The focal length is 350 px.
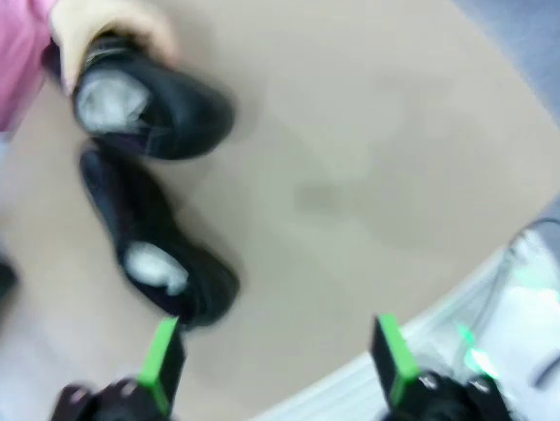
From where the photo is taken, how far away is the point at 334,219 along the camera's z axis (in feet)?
1.222

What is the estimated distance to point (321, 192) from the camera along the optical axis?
370 mm

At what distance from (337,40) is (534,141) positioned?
24.8 cm

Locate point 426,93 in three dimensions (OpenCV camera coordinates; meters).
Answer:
(0.153, -0.124, 0.334)

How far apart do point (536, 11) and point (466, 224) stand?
1360 mm

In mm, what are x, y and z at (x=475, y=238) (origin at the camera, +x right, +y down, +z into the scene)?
(216, 29, 347)

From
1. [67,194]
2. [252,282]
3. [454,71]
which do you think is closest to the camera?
[454,71]

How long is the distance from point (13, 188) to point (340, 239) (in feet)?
1.675

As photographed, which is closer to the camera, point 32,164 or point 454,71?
point 454,71

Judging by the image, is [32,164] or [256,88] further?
[32,164]

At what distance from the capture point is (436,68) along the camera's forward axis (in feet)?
1.076

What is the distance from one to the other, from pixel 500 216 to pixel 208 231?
0.334 m

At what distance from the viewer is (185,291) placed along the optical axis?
0.328m

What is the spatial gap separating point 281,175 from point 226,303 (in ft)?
0.480

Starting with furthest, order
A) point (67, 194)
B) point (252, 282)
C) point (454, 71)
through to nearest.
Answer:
point (67, 194), point (252, 282), point (454, 71)

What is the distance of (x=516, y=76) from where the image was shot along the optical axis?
1.017 ft

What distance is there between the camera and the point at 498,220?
0.339 meters

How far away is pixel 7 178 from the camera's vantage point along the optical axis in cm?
45.5

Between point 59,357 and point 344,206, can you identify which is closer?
point 344,206

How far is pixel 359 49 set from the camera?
13.40 inches

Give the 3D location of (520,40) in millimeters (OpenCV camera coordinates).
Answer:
(937, -672, 1021)

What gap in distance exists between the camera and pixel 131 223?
327mm

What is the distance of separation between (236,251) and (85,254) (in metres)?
0.228
